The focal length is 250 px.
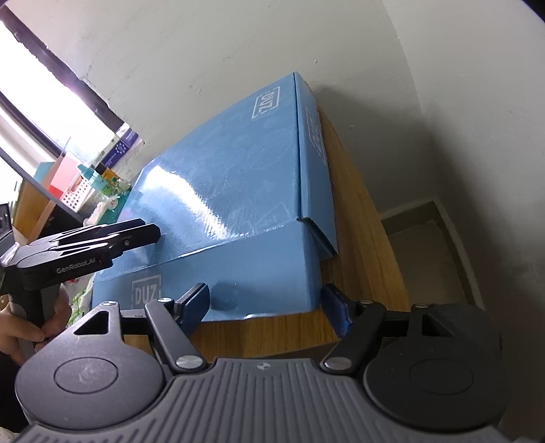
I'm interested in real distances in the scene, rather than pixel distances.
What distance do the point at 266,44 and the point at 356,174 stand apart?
0.315 meters

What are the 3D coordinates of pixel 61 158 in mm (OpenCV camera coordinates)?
(-995, -335, 888)

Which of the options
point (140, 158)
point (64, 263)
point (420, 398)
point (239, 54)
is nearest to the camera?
point (420, 398)

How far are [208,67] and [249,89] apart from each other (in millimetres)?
89

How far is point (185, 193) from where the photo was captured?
0.829 ft

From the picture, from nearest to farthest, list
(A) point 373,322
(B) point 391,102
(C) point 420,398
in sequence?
(C) point 420,398, (A) point 373,322, (B) point 391,102

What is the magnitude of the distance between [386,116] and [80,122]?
6.372 feet

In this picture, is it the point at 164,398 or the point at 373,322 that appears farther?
the point at 373,322

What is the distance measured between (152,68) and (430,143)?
62.5 centimetres

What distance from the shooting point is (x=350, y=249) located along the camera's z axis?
0.181m

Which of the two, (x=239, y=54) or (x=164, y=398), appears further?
(x=239, y=54)

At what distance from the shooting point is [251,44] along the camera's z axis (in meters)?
0.357

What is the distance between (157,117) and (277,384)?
552mm

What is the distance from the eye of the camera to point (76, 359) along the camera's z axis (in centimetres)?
4.6

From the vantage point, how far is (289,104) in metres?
0.234

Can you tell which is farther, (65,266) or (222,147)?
(222,147)

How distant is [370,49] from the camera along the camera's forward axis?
34.7cm

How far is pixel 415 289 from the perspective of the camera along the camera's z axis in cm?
64.4

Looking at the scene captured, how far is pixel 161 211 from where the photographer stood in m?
0.261

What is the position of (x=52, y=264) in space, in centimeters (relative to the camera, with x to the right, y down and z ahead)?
(-15.7, 2.7, 13.4)

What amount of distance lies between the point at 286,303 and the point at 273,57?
421 mm

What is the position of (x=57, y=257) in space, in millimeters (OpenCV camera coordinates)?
(-158, 22, 140)

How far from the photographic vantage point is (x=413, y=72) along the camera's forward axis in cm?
36.2
